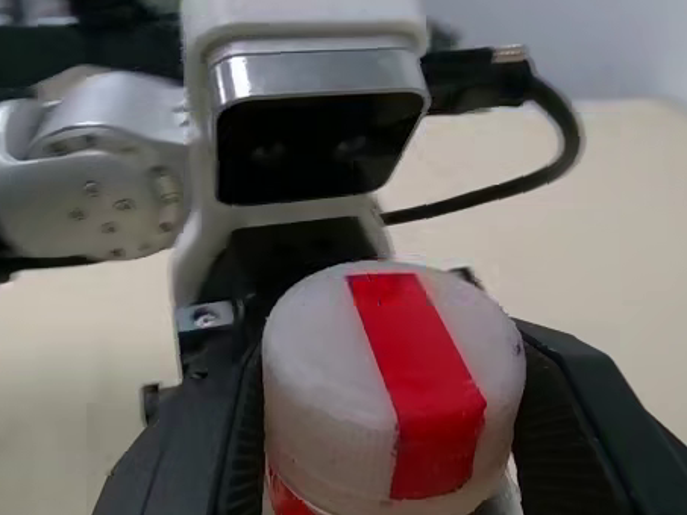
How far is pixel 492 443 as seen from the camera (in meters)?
0.078

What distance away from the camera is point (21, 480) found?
262 millimetres

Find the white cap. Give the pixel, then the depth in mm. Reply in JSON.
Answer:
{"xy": [387, 374], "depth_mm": 79}

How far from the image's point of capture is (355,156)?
129 mm

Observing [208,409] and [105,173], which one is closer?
[208,409]

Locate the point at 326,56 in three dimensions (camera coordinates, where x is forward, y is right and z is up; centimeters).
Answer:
(10.8, -0.3, 3.6)

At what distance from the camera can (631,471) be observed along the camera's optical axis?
6.3cm

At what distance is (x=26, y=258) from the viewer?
0.723 ft

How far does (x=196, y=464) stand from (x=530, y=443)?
46mm

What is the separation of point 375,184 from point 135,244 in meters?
0.105

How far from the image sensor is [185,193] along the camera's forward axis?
7.85 inches

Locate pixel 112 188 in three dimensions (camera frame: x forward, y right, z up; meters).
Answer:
(0.192, -0.075, 0.023)

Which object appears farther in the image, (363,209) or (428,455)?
(363,209)

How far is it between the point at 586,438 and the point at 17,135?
196 mm

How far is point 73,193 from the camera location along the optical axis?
192 millimetres

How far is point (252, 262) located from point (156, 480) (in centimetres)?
8.2

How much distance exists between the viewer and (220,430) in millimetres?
69

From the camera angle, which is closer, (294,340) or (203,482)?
(203,482)
